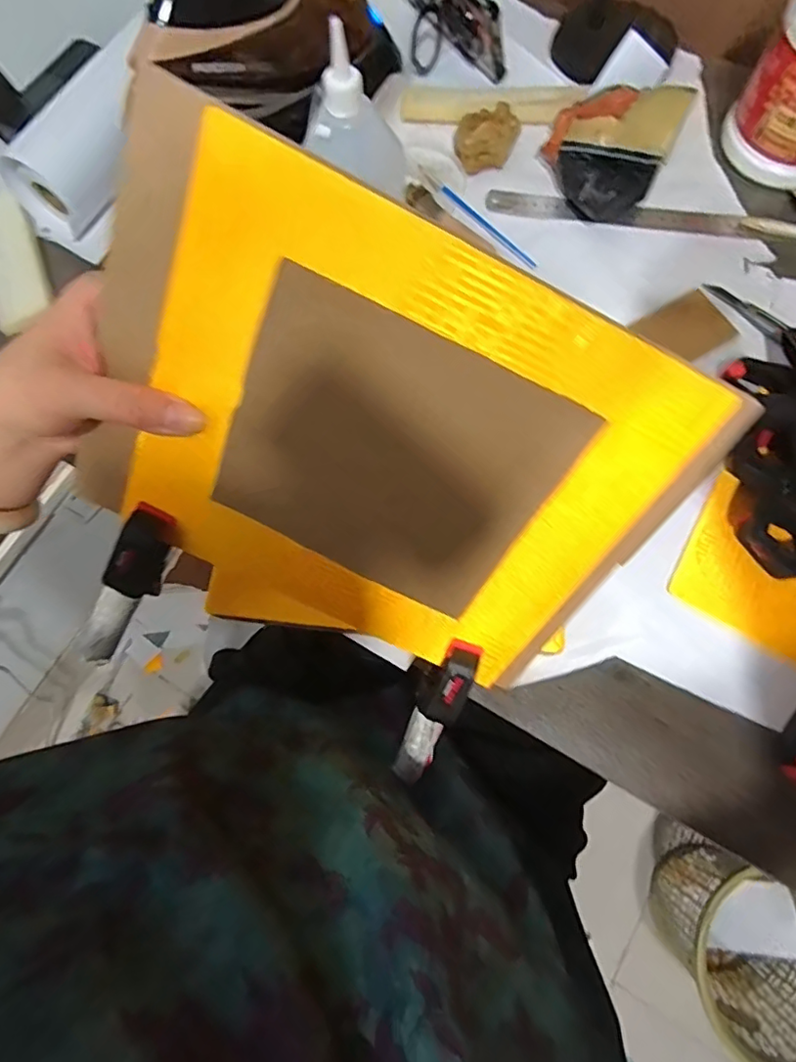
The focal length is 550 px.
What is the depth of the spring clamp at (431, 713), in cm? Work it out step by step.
Endpoints: (458, 641), (411, 784)
Real size ~ 9.2 cm
Apparent size = sqrt((458 - 411)**2 + (784 - 641)**2) = 151 px
Depth = focal length * real size / apparent size = 550 * 9.2 / 151 = 33.5 cm
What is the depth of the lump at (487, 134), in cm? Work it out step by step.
Endpoints: (499, 102), (499, 169)
Real size ~ 6.4 cm
Apparent size = 169 - 102 = 67 px
Depth = focal length * real size / apparent size = 550 * 6.4 / 67 = 52.5 cm
